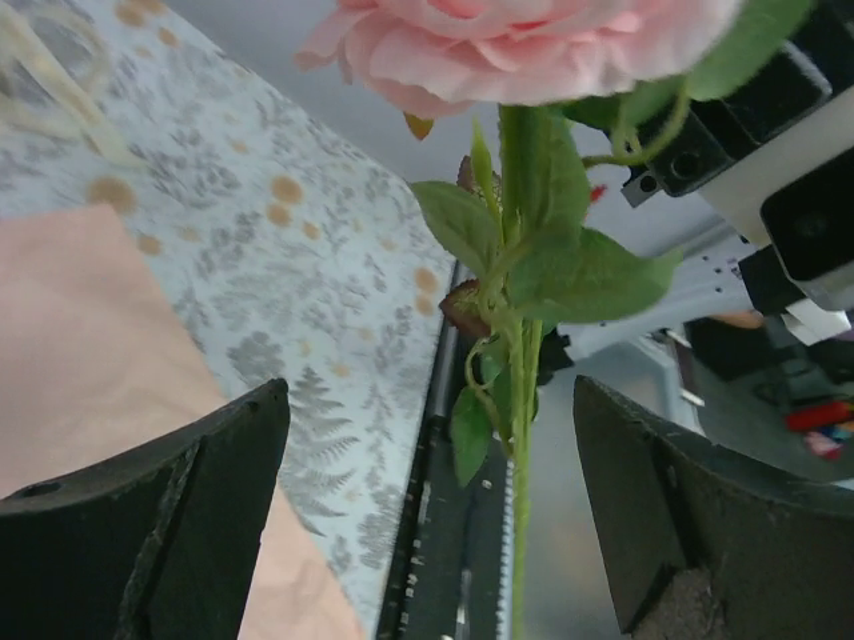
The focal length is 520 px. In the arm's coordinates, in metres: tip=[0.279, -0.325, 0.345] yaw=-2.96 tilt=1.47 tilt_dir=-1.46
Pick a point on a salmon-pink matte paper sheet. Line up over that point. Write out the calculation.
Salmon-pink matte paper sheet: at (104, 374)
Spot straight below the gripper: (177, 553)
Error right in the picture ~ -0.084 m
Error up in the picture ~ 0.118 m
Picture right, in the arm's axes = (cos(yaw), sin(yaw)) = (cos(-2.96), sin(-2.96)) = (-0.984, -0.181)
Picture up, in the arm's axes = (-sin(yaw), cos(yaw)) = (0.181, -0.984)
Move = error right * picture right + error up * picture up = -0.084 * (-0.984, -0.181) + 0.118 * (0.181, -0.984) = (0.104, -0.101) m
Target = tip + move = (0.279, -0.325) + (0.104, -0.101) = (0.383, -0.426) m
Length of the move = sqrt(0.104**2 + (-0.101)**2) = 0.145 m
Lined up already (within 0.02 m)? 0.145 >= 0.02, so no
